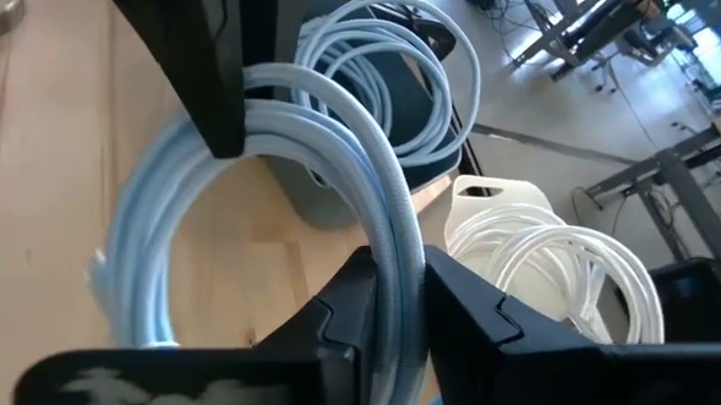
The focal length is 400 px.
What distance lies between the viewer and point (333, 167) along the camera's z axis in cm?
10.7

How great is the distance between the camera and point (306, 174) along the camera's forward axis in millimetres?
287

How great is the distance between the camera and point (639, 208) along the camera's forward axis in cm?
310.9

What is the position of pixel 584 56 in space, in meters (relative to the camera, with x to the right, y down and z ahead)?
(1.909, -1.240, 3.343)

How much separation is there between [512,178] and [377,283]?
2.42 m

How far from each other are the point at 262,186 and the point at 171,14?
0.21 m

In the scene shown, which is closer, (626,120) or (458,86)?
(458,86)

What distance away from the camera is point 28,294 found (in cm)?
20.7

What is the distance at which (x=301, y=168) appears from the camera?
28.8 centimetres

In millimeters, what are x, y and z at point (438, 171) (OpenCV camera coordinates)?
(63, -24, 319)

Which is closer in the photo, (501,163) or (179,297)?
(179,297)

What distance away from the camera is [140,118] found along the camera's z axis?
28.5cm

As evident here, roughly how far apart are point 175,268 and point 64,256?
5.8cm

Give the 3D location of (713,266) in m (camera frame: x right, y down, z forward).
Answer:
(1.885, 0.341, 2.086)

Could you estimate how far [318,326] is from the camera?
0.07 metres

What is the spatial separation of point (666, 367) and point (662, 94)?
237.62 inches

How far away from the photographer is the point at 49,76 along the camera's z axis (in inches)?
10.34

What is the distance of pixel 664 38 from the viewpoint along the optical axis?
354.7 centimetres

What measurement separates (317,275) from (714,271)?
2.62 metres

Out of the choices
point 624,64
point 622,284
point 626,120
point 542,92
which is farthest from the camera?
point 624,64

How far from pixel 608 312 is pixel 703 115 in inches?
158.23

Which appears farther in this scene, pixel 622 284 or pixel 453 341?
pixel 622 284

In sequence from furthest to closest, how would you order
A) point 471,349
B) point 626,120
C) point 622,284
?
point 626,120 > point 622,284 > point 471,349
